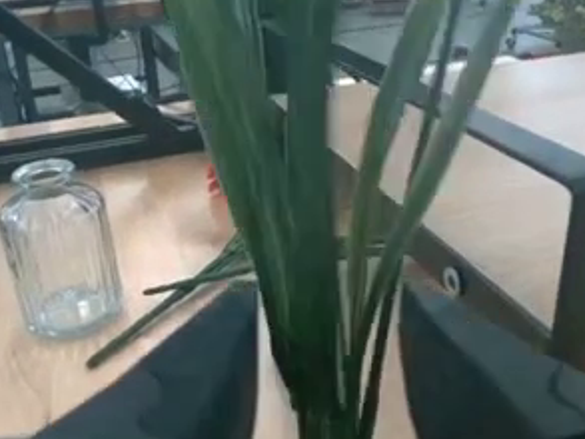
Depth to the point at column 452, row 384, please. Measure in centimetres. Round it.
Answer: 8 centimetres or so.
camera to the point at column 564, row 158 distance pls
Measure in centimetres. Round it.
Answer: I'd estimate 12 centimetres.
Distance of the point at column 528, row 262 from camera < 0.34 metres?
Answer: yes
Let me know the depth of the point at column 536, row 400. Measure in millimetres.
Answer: About 67 millimetres.
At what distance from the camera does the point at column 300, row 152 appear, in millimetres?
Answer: About 102 millimetres from the camera.
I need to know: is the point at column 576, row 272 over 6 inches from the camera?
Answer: no
